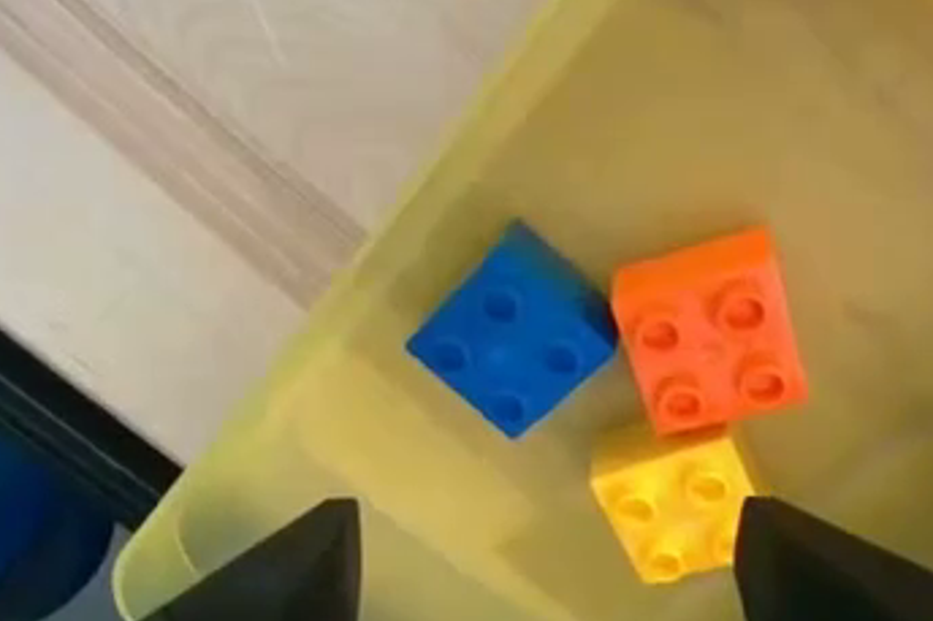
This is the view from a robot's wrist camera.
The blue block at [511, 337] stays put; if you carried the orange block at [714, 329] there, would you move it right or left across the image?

left

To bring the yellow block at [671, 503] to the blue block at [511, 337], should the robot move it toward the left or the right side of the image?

left

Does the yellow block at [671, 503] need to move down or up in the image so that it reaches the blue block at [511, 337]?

up

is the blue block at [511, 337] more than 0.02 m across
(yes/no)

yes

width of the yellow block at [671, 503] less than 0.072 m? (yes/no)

yes

